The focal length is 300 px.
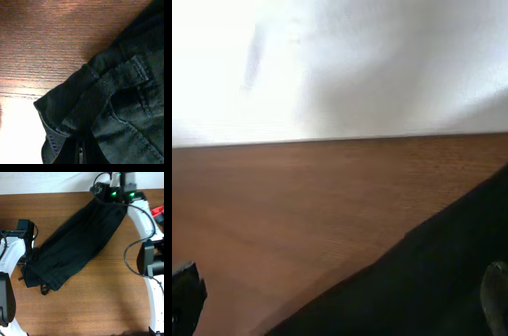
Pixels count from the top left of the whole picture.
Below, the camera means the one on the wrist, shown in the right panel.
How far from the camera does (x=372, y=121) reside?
9.45 inches

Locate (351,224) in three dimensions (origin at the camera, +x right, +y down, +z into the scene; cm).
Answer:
(0.9, 4.6, 24.5)

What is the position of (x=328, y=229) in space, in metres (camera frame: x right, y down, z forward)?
(-0.010, 0.052, 0.257)

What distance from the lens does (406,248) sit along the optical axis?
0.206 meters

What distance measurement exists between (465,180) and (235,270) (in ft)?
0.809

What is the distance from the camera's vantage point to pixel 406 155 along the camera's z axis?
232 millimetres

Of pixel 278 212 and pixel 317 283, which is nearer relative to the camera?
pixel 317 283

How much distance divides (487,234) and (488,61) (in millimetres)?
97

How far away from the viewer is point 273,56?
0.598 feet

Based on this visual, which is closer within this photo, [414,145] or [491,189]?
[491,189]

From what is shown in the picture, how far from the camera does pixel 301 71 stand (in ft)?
0.629

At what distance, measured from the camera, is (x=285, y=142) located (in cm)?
33.1

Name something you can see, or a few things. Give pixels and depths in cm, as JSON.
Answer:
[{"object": "white wall", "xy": [325, 64], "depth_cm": 17.9}]

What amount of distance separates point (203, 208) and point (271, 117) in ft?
0.611

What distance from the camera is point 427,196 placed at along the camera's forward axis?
0.697 ft

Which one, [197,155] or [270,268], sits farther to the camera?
[197,155]

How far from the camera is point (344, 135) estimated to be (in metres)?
0.278

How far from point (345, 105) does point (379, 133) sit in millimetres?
47
